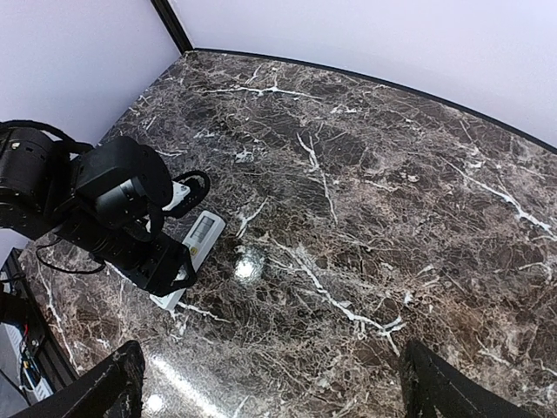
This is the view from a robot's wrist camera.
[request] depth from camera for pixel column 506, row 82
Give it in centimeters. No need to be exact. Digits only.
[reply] 33
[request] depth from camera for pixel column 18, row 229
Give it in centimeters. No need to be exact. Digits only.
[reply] 18
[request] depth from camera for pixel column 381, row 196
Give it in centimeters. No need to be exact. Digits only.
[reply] 38
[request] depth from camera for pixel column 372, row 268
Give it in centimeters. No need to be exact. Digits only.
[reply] 34
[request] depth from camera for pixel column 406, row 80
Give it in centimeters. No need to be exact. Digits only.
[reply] 47
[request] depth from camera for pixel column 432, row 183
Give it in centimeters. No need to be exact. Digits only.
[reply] 37
